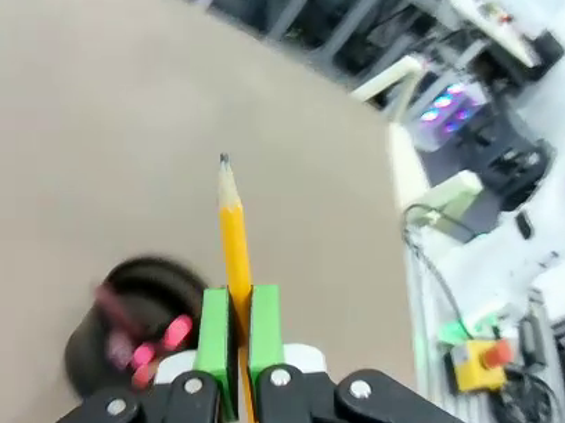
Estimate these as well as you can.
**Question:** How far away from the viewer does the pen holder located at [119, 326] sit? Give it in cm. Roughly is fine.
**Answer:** 27 cm

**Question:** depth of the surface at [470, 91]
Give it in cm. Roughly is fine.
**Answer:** 262 cm

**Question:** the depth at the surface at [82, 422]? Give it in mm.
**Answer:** 92 mm

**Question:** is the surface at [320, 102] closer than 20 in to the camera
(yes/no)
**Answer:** no

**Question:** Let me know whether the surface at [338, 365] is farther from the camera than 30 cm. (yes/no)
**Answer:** yes

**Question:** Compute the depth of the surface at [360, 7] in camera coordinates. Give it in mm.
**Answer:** 2166 mm

